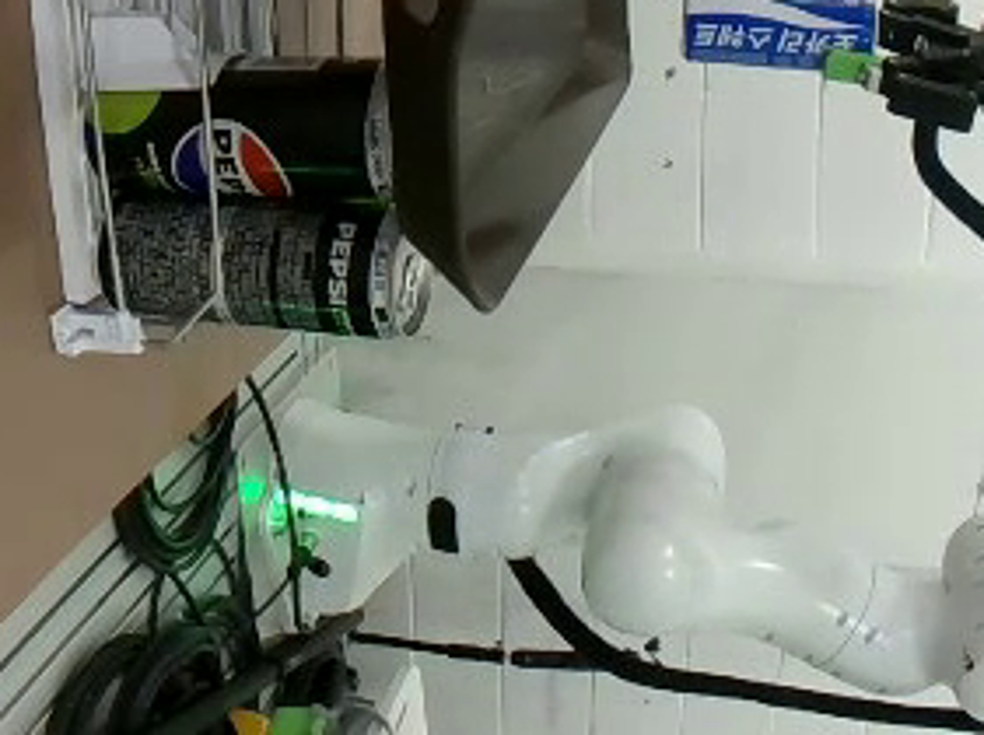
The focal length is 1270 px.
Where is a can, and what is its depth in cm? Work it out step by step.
Pixel: (288, 131)
Opposite edges: (243, 61), (243, 197)
Span in the image = 197 - 61 = 136 px
Actual span ≈ 5.4 cm
Distance from the camera = focal length × actual span / span in the image = 1270 × 5.4 / 136 = 50.4 cm
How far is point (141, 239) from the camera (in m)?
0.510
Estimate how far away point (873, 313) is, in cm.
193.5
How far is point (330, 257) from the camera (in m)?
0.489
